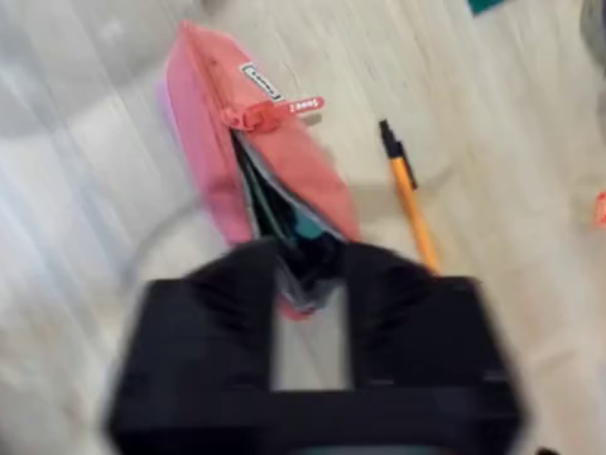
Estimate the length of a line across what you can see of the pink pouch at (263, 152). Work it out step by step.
Physical span ≈ 20.8 cm
Edges: (212, 31), (323, 294)
Apparent span = sqrt((323 - 212)^2 + (294 - 31)^2) = 285 px
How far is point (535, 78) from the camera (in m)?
0.399
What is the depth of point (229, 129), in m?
0.288
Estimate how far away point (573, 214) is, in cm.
41.7
